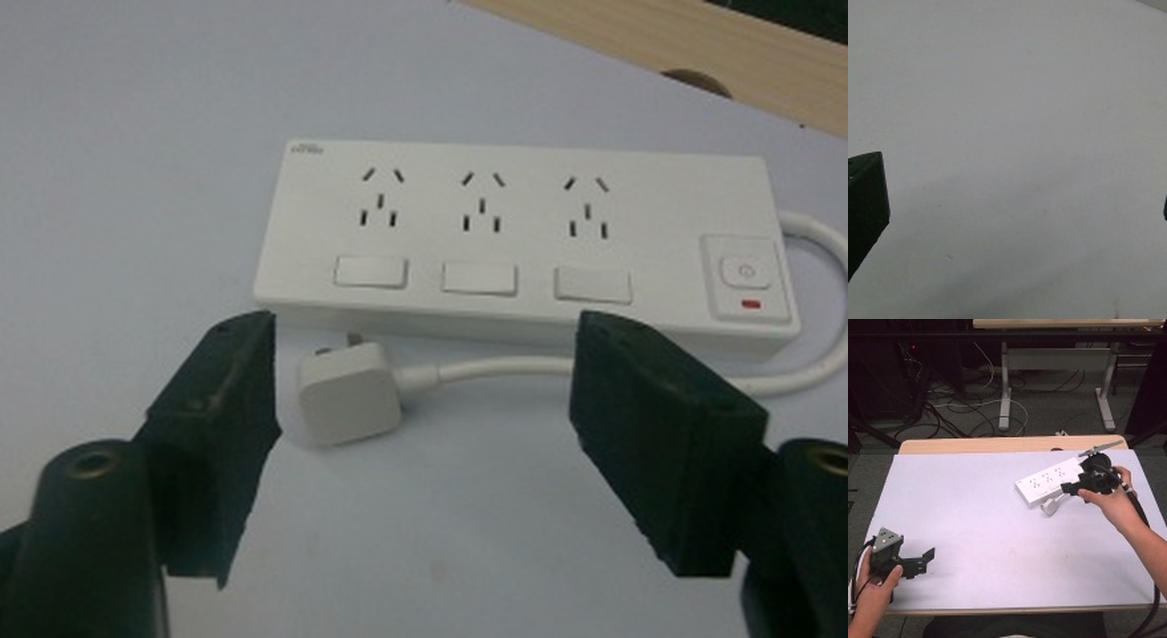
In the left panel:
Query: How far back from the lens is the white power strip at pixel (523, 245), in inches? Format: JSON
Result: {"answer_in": 9.3}
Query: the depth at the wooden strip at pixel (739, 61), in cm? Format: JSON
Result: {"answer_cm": 33.3}
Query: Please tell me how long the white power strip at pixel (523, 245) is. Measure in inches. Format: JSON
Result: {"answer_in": 8.3}
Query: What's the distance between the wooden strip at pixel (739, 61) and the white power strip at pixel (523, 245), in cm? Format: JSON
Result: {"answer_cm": 21.6}
